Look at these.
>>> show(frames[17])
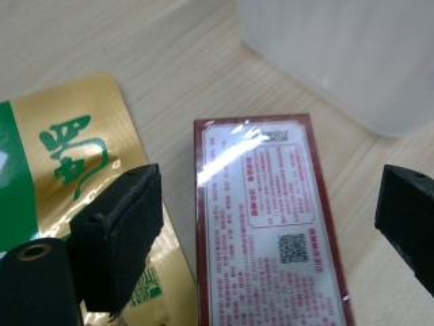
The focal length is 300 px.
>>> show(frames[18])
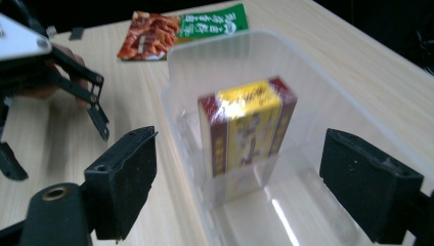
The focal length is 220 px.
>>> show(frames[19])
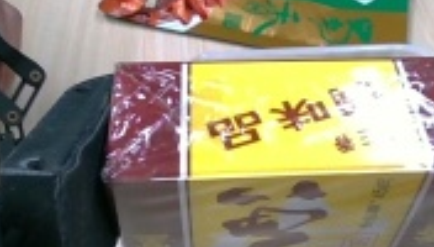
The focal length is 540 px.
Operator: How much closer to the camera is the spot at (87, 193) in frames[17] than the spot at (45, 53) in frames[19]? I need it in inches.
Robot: 8.7 inches.
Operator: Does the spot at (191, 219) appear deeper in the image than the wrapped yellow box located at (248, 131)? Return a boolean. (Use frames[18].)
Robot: True
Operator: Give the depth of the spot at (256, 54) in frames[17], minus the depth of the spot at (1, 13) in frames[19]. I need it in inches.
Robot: -3.4 inches.
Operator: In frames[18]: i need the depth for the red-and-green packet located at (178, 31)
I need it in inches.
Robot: 16.1 inches.
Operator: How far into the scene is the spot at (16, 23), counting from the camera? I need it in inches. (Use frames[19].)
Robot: 11.5 inches.
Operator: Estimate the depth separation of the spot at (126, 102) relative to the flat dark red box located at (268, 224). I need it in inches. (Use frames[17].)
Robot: 2.5 inches.
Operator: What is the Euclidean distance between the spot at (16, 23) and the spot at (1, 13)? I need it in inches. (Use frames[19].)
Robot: 0.6 inches.
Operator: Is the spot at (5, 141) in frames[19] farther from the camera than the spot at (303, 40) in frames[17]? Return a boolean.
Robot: True
